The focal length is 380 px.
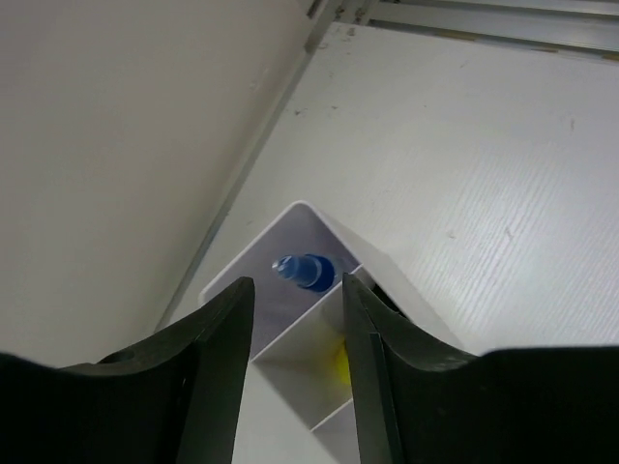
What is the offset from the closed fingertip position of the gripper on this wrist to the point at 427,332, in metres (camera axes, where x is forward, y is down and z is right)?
(0.076, 0.038, 0.074)

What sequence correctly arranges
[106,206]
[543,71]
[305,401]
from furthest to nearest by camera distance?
[106,206] > [543,71] > [305,401]

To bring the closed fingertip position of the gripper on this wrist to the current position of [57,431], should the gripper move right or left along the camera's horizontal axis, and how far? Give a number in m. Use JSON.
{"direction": "left", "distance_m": 0.021}

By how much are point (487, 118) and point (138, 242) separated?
1.147 feet

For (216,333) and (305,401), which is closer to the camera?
(216,333)

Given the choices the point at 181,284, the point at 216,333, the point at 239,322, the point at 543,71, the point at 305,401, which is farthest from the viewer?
the point at 181,284

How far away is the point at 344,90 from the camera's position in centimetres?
39.4

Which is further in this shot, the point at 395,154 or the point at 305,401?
the point at 395,154

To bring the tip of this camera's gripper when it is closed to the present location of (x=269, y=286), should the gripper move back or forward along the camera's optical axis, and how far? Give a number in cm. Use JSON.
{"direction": "forward", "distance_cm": 10.7}

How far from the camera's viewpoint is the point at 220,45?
37.0cm

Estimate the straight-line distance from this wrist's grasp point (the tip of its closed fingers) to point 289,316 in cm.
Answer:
14.1

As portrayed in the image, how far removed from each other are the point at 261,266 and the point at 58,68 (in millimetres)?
215

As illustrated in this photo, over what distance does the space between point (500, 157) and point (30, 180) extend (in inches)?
14.59

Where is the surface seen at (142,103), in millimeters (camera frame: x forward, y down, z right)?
(338, -116, -150)

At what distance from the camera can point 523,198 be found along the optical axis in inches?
11.21

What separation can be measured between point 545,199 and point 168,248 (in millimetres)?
364

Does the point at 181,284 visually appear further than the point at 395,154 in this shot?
Yes

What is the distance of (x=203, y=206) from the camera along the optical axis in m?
0.438

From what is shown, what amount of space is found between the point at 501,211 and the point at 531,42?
152 mm

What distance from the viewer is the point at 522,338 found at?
0.866 feet

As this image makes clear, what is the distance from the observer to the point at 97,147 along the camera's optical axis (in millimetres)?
324

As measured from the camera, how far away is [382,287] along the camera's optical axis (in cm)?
20.7

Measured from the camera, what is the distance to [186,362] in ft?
0.234

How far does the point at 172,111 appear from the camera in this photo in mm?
362

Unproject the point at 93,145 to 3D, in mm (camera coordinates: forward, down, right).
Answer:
(321, -76, -185)

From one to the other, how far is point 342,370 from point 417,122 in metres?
0.223

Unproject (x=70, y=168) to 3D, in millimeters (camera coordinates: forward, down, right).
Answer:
(315, -55, -201)
